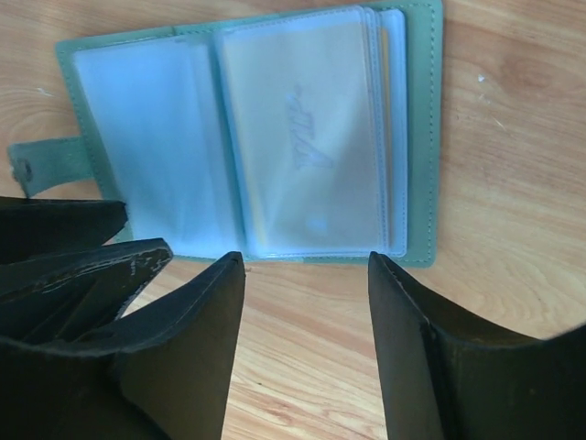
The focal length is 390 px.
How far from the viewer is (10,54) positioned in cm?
18.7

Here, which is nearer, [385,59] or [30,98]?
[385,59]

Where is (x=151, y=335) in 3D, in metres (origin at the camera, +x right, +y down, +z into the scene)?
(-0.027, 0.022, 0.076)

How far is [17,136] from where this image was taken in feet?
0.67

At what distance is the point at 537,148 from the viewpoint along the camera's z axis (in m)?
0.14

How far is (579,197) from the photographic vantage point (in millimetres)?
146

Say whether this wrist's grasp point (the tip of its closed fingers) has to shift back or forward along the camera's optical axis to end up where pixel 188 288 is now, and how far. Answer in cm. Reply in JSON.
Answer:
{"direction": "back", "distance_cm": 4.1}

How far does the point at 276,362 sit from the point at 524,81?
0.17 meters

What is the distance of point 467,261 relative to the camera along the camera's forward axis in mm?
166

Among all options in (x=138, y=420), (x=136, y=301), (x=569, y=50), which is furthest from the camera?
(x=136, y=301)

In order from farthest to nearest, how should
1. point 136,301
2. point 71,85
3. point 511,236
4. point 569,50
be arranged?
point 136,301
point 71,85
point 511,236
point 569,50

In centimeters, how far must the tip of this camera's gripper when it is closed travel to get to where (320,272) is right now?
4.0

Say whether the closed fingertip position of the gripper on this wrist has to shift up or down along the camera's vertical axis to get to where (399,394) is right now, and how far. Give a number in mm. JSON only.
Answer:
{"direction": "down", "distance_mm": 27}

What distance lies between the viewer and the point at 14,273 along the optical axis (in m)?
0.12

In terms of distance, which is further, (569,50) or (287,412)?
(287,412)

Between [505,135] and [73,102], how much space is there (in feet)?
0.61

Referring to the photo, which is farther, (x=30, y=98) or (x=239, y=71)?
(x=30, y=98)

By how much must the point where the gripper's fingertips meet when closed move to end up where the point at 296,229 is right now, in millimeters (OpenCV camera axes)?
(3, -13, 22)

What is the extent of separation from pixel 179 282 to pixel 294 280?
0.211ft

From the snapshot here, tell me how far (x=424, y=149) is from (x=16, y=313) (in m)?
0.15

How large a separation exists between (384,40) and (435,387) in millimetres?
120

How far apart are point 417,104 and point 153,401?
0.434 feet

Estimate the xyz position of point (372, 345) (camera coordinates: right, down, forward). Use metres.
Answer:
(0.039, 0.062, 0.193)

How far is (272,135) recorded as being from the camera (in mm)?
158

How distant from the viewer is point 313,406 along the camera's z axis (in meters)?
0.22

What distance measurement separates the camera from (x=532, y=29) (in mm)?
131

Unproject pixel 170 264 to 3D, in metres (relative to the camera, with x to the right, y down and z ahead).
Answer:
(-0.064, 0.023, 0.208)
